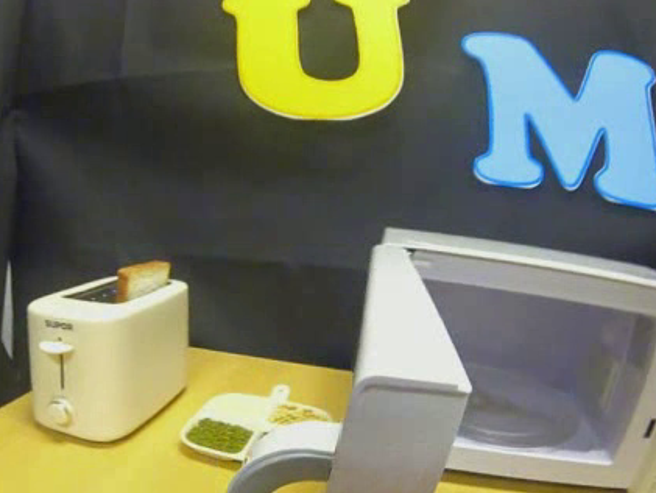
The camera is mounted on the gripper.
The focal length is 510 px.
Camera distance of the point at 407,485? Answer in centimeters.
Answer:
Close to 12.3 centimeters.
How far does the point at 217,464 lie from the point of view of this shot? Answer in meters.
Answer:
It's 0.438 meters away.
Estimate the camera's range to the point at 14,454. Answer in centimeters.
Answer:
The point at 14,454 sits about 38.4 centimeters away.
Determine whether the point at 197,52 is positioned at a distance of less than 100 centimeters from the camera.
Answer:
yes
